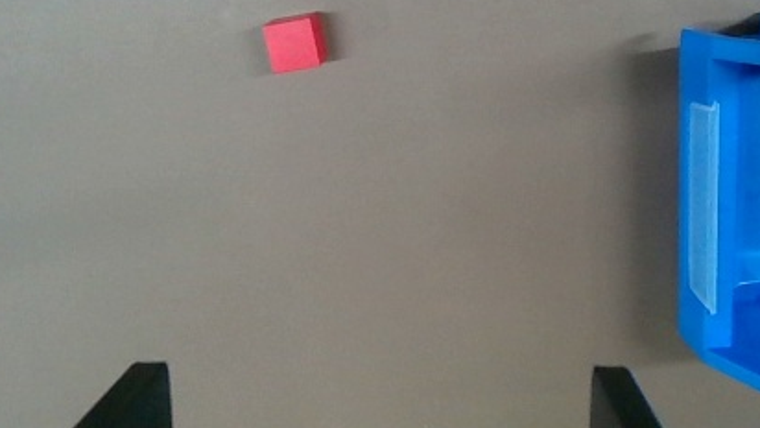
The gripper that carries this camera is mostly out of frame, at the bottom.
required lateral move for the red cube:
left
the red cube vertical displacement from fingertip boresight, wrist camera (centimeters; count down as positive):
-11
